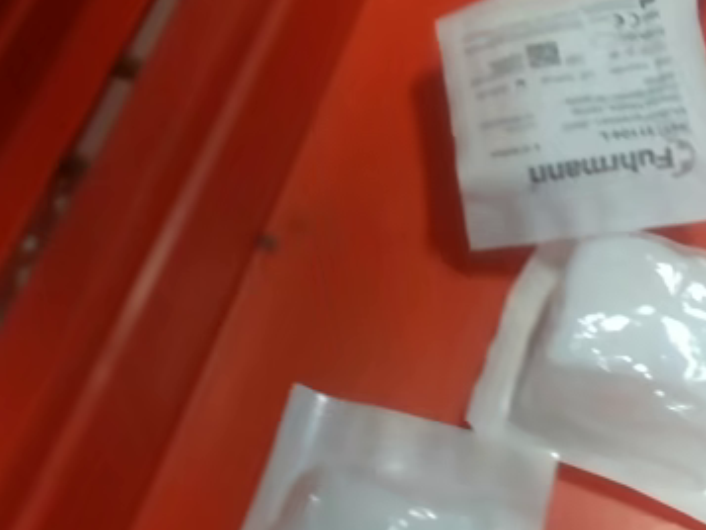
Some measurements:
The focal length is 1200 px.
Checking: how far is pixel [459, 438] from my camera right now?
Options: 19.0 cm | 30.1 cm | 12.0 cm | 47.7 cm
30.1 cm
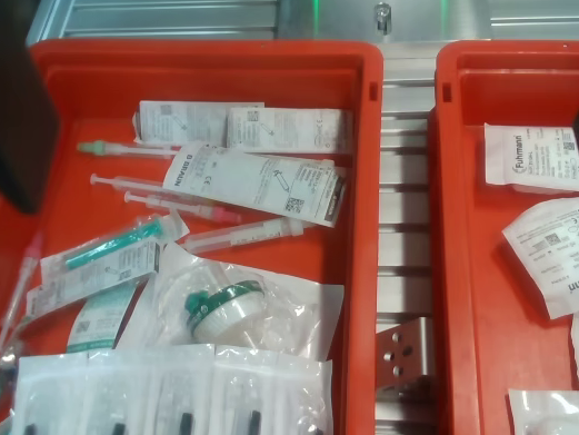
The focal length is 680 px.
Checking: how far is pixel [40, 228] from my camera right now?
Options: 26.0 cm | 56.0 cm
56.0 cm
